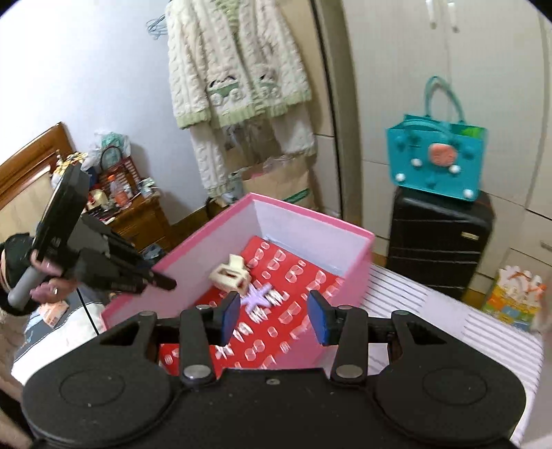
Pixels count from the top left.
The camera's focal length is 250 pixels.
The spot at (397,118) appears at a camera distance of 78.1 cm.
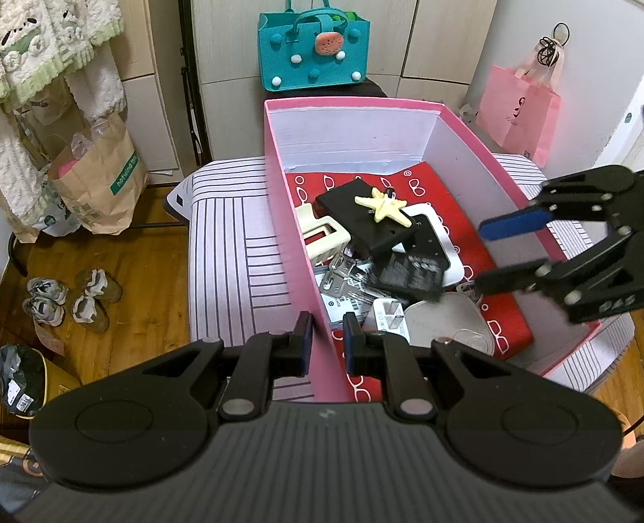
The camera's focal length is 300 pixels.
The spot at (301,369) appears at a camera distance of 9.7 cm.
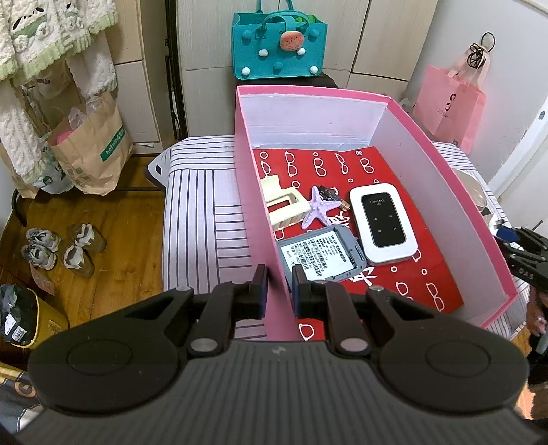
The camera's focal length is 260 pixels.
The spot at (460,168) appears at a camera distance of 43.3 cm.
